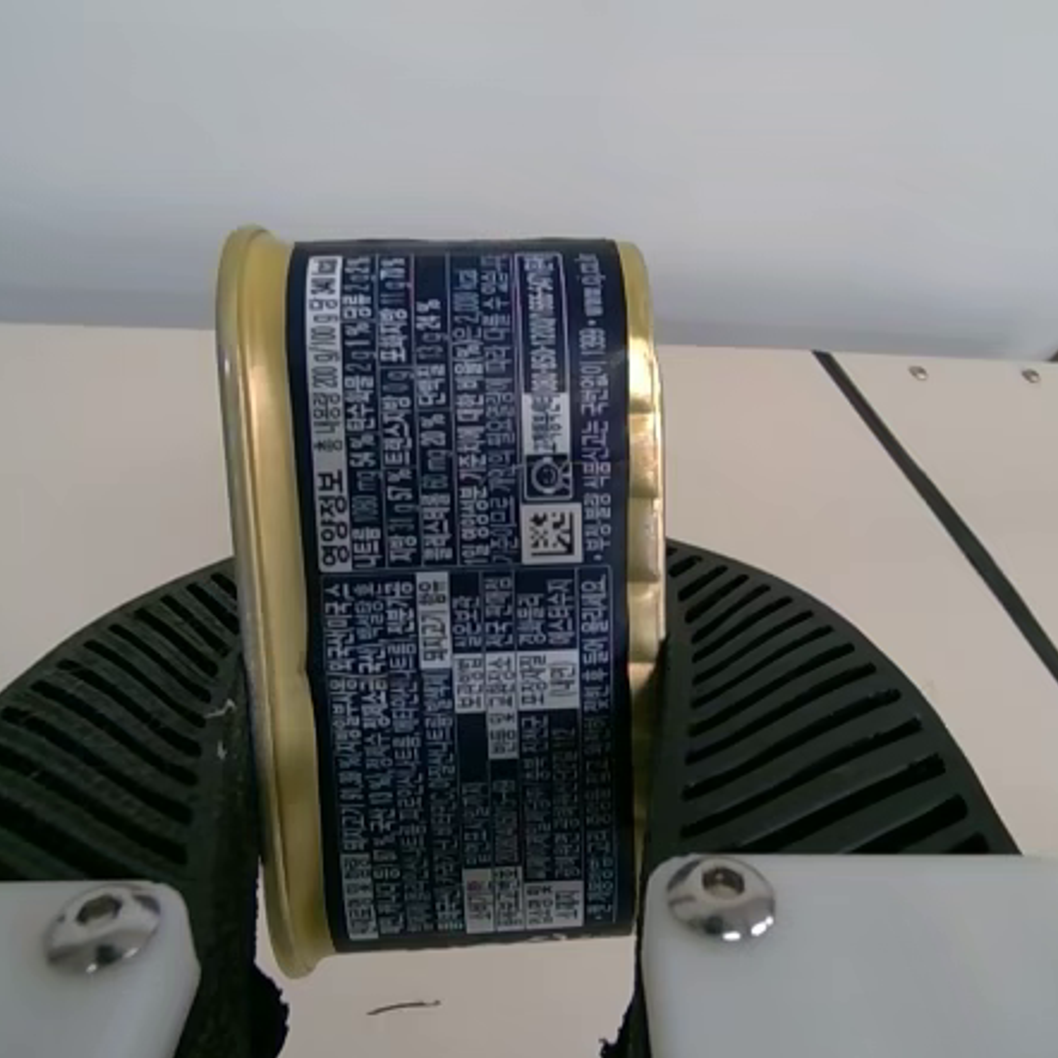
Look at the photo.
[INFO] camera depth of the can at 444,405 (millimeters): 101
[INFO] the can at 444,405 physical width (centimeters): 4.6
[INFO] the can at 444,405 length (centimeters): 8.0
